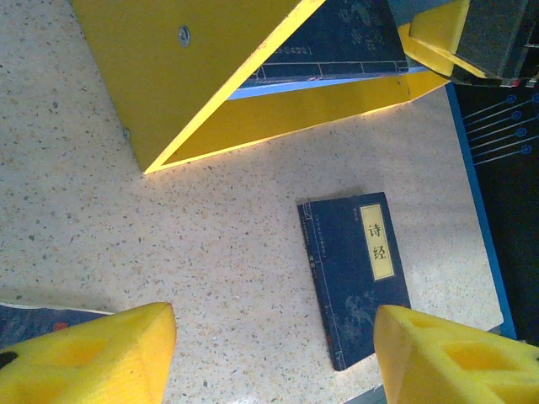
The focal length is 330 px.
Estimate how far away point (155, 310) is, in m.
0.083
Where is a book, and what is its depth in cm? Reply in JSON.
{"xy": [350, 241], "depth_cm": 39.4}
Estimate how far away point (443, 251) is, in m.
0.542
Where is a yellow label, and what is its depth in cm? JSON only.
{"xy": [371, 214], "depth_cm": 41.5}
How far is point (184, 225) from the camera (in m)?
0.294
